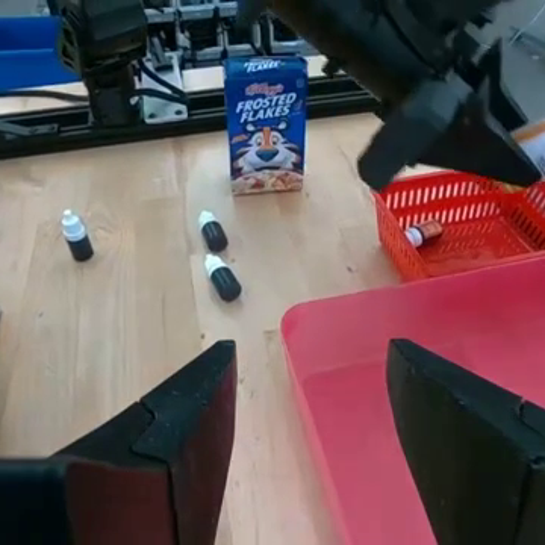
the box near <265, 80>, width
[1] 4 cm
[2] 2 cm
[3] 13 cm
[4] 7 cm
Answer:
4
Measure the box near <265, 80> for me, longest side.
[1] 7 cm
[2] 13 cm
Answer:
2
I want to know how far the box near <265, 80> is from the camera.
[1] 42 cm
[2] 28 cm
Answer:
1
